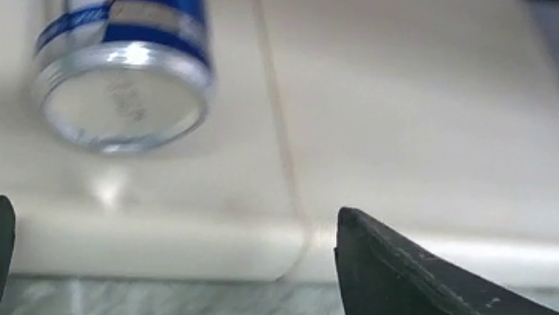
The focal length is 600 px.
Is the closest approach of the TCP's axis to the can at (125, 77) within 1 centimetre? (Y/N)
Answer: N
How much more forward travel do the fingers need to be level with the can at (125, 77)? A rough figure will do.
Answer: 3 centimetres
